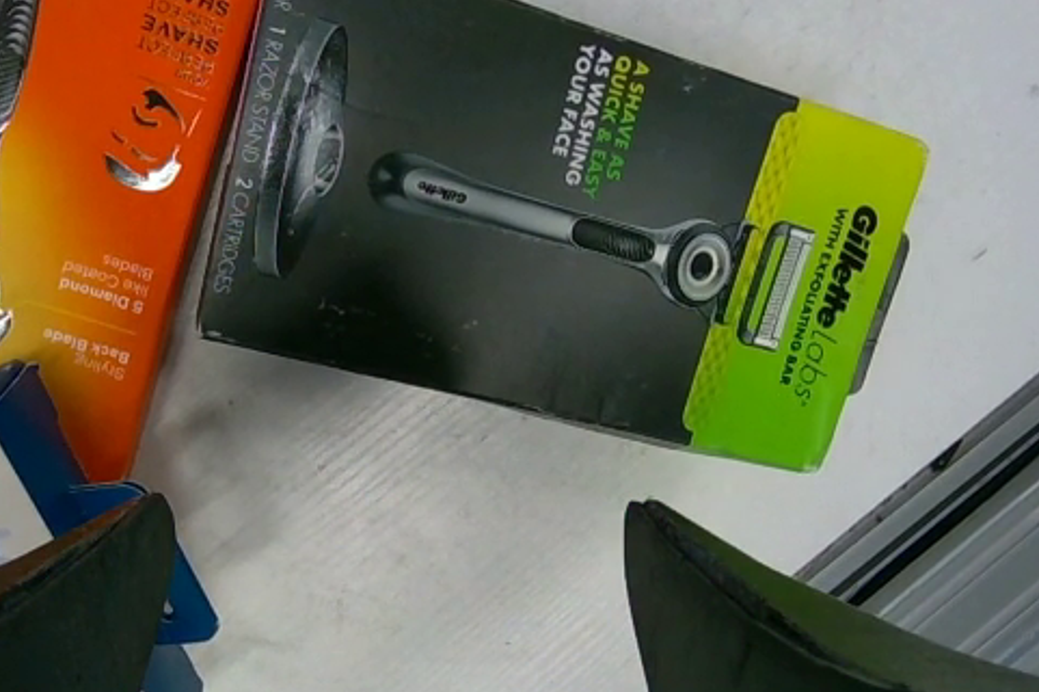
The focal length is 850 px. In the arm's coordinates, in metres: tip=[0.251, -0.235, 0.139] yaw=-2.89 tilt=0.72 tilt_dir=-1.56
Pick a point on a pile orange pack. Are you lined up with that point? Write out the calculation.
Pile orange pack: pixel (18, 55)
Spot straight below the gripper: (339, 394)
Gap right in the image ≈ -0.081 m
Gap up in the image ≈ 0.093 m
Image right, in the arm's axes = (cos(yaw), sin(yaw)) = (cos(-2.89), sin(-2.89)) = (-0.969, -0.249)
Image up, in the arm's axes = (-sin(yaw), cos(yaw)) = (0.249, -0.969)
Move = gap right * image right + gap up * image up = -0.081 * (-0.969, -0.249) + 0.093 * (0.249, -0.969) = (0.102, -0.070) m
Target = tip + move = (0.251, -0.235) + (0.102, -0.070) = (0.353, -0.305) m
Distance to move = sqrt(0.102^2 + (-0.070)^2) = 0.124 m
Lined up (within 0.02 m)? 0.124 >= 0.02, so no
